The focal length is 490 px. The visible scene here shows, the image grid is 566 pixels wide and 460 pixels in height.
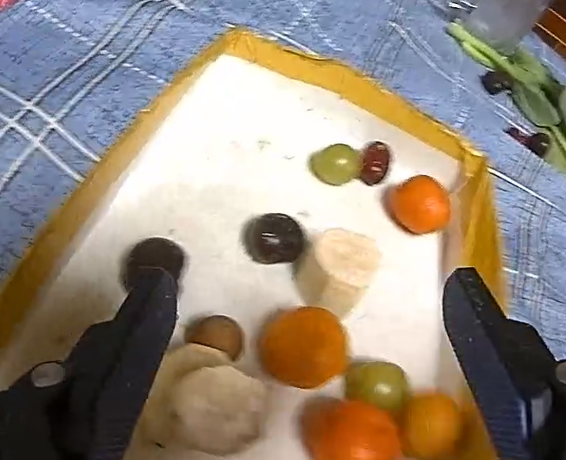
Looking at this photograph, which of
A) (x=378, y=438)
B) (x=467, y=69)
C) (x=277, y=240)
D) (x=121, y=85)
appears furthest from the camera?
(x=467, y=69)

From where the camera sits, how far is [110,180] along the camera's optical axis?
20.2 centimetres

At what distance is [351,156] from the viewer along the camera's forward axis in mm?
275

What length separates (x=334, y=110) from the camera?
0.299 m

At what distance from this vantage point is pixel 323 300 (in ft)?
0.724

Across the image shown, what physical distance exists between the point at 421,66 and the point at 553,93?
20.8 centimetres

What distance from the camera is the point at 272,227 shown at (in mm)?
226

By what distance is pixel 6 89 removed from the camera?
0.209 metres

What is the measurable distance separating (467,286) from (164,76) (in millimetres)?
218

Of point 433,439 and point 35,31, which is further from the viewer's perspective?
point 35,31

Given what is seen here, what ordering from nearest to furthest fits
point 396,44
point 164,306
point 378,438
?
point 164,306 → point 378,438 → point 396,44

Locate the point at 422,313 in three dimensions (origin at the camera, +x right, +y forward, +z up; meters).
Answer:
(0.076, 0.259, -0.047)

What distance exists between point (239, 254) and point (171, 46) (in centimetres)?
14.0

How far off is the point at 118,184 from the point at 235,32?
0.413 ft

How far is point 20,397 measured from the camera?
7.3 cm

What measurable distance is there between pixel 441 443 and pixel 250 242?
0.126 meters

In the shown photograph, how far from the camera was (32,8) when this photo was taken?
24.4 cm

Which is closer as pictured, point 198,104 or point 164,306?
point 164,306

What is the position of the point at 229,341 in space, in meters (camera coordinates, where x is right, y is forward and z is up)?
(-0.021, 0.186, -0.044)

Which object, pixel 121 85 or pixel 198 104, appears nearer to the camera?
pixel 121 85

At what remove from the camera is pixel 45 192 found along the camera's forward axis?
0.647ft

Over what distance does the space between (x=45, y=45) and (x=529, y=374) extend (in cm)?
26.9

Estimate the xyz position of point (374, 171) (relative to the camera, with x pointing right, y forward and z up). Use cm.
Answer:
(5.6, 29.0, 3.5)
